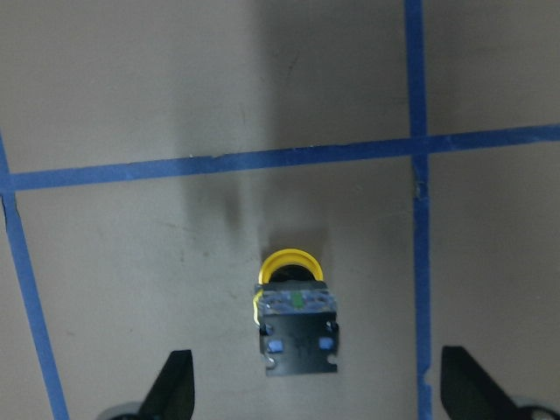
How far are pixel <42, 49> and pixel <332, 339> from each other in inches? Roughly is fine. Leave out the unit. 8
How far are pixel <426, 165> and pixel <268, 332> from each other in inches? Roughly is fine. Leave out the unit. 5
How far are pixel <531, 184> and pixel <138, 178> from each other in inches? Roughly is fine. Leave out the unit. 9
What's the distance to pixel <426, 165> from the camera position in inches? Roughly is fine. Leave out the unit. 9
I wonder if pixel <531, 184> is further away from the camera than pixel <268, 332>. Yep.
